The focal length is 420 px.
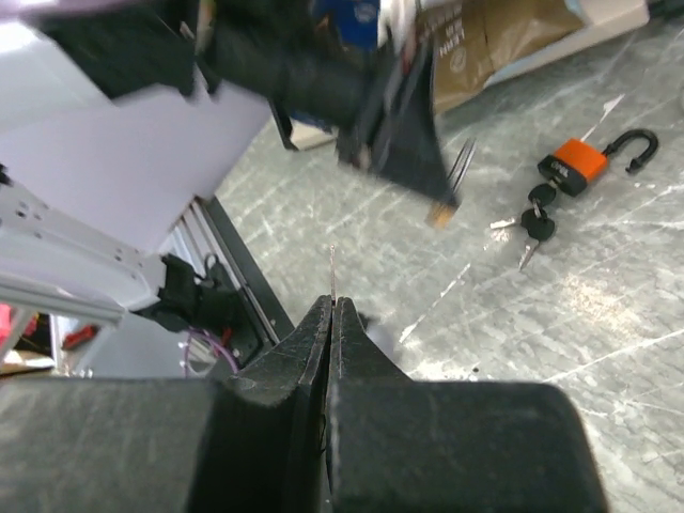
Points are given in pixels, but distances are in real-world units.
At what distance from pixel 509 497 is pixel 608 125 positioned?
46.3 cm

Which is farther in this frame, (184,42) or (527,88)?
(527,88)

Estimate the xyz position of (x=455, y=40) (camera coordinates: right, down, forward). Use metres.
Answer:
(0.120, -0.243, 0.474)

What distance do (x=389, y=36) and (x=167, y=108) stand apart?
0.57 meters

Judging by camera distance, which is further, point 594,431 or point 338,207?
point 338,207

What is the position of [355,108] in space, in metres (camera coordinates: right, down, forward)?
(0.004, -0.099, 0.284)

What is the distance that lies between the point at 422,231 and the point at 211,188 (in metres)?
0.52

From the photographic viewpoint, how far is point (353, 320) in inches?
4.63

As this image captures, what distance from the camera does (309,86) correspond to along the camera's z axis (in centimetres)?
27.6

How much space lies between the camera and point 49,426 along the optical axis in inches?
1.25

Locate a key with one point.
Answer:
(332,271)

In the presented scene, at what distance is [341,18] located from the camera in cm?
58.1

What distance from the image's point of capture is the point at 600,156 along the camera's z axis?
0.38m

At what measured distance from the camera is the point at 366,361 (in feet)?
0.29

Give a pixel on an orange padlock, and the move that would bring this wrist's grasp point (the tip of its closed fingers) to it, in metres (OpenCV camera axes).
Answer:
(570, 167), offset (0.208, -0.099, 0.235)

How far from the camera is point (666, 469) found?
29.6 cm

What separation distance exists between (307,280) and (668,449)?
1.356 ft

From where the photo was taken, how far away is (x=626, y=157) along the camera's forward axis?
1.248 feet

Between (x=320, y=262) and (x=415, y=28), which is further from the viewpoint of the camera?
(x=320, y=262)
